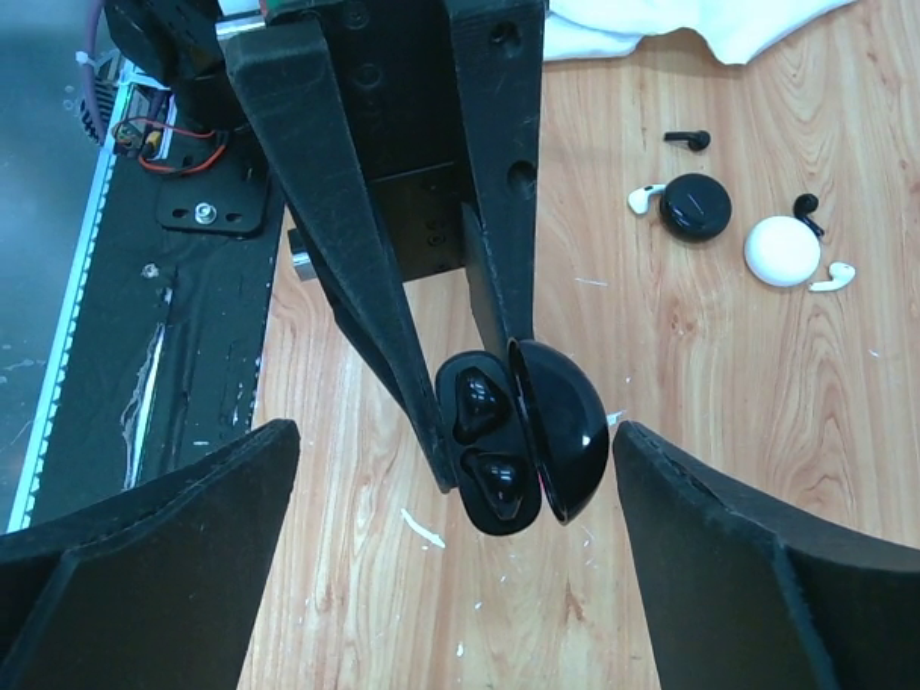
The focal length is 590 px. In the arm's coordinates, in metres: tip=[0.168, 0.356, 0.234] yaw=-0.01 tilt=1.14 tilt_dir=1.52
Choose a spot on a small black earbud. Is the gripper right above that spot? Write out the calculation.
Small black earbud: pixel (805, 205)
Going straight down, the gripper lands at: (453, 439)
Error right in the image ≈ 0.254 m
Error up in the image ≈ 0.194 m
Image right, in the arm's axes = (cos(yaw), sin(yaw)) = (cos(-0.01), sin(-0.01)) = (1.000, -0.010)
Image up, in the arm's axes = (-sin(yaw), cos(yaw)) = (0.010, 1.000)
Move = error right × image right + error up × image up = 0.254 × (1.000, -0.010) + 0.194 × (0.010, 1.000) = (0.256, 0.191) m
New position = tip + move = (0.168, 0.356) + (0.256, 0.191) = (0.424, 0.547) m
Distance to move = √(0.256² + 0.191²) = 0.319 m
Lined up (within 0.02 m)? 0.319 ≥ 0.02, so no
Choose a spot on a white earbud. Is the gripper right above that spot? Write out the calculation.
White earbud: pixel (842, 273)
Going straight down, the gripper lands at: (453, 439)
Error right in the image ≈ 0.275 m
Error up in the image ≈ 0.144 m
Image right, in the arm's axes = (cos(yaw), sin(yaw)) = (cos(-0.01), sin(-0.01)) = (1.000, -0.010)
Image up, in the arm's axes = (-sin(yaw), cos(yaw)) = (0.010, 1.000)
Move = error right × image right + error up × image up = 0.275 × (1.000, -0.010) + 0.144 × (0.010, 1.000) = (0.276, 0.141) m
New position = tip + move = (0.168, 0.356) + (0.276, 0.141) = (0.444, 0.497) m
Distance to move = √(0.276² + 0.141²) = 0.310 m
Lined up (within 0.02 m)? 0.310 ≥ 0.02, so no
